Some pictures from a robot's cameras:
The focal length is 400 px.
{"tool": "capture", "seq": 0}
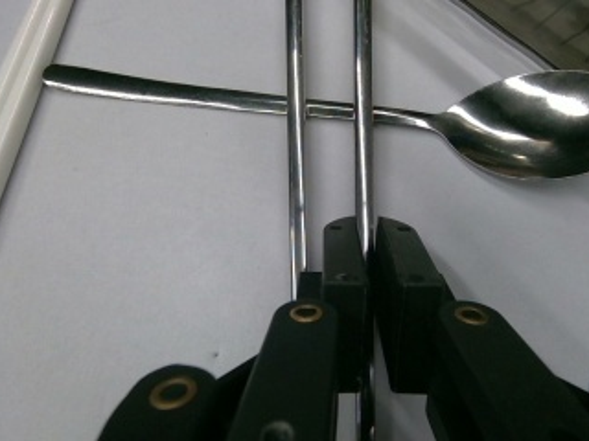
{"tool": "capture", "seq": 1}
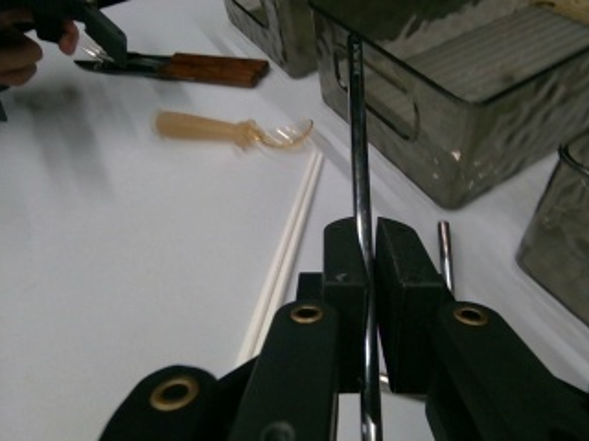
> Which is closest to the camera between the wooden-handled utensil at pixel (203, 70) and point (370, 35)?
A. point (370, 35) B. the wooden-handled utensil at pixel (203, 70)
A
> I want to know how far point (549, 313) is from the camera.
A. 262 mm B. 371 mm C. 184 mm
C
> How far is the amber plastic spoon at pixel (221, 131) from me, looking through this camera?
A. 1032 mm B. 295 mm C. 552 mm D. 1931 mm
B
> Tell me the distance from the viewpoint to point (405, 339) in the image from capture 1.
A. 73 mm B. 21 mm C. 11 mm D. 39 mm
A
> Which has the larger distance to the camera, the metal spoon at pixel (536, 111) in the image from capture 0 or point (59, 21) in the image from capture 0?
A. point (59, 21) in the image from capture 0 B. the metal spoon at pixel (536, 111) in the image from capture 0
A
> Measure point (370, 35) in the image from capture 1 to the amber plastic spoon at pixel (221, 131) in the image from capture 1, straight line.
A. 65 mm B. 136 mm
B
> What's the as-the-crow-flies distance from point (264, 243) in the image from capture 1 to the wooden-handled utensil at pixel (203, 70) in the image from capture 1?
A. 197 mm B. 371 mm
A
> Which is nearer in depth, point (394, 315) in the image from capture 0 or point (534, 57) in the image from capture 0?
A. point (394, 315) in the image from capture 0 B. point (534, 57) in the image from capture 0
A
